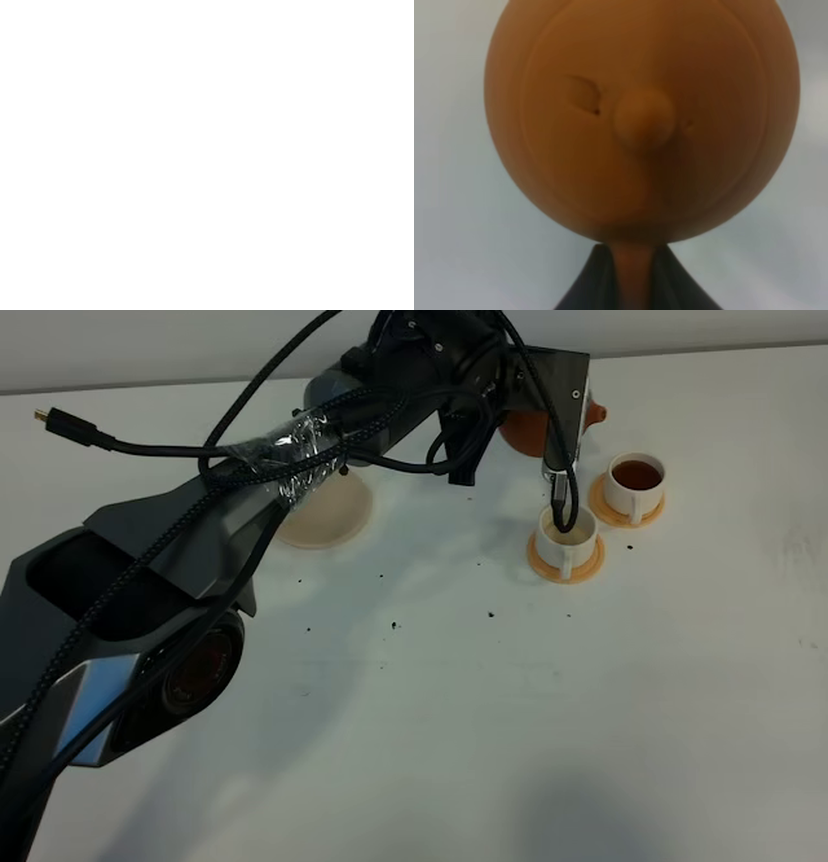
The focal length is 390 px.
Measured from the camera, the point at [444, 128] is 24.1 cm away.
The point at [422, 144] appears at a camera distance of 24.4 cm.
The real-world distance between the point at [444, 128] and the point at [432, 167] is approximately 2.7 cm.
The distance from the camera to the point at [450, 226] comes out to 25.1 cm.
